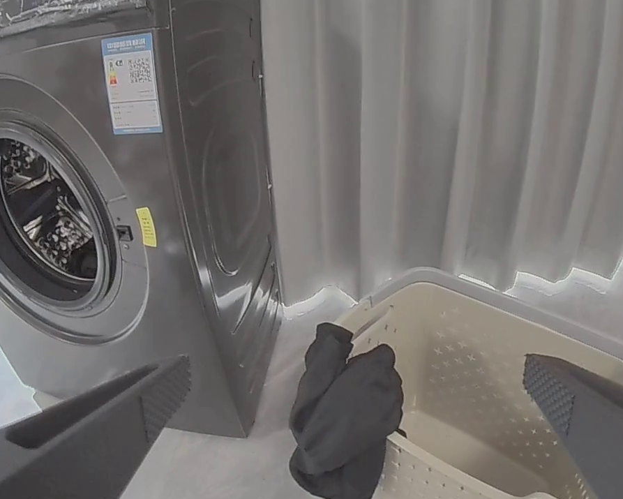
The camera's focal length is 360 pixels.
Operator: From where the camera sits, does the basket located at [482, 368] lie nearer than the black garment located at [346, 416]?
Robot: Nope
Operator: which one closer to camera, the spot at pixel [495, 379] or the spot at pixel [112, 65]?
Robot: The spot at pixel [112, 65] is closer to the camera.
Operator: Checking: how far is the spot at pixel [286, 206] from my camera right now, in metres?
Robot: 0.867 m.
Operator: which is deeper the spot at pixel [418, 152] or the spot at pixel [55, 264]
Robot: The spot at pixel [418, 152] lies farther out.
Operator: quick check: the spot at pixel [415, 183] or the spot at pixel [450, 477] closer to cam?
Robot: The closer one is the spot at pixel [450, 477].
Operator: How far off is the basket located at [482, 368] from the black garment located at [346, 416], in metres?
Robot: It's about 0.301 m.
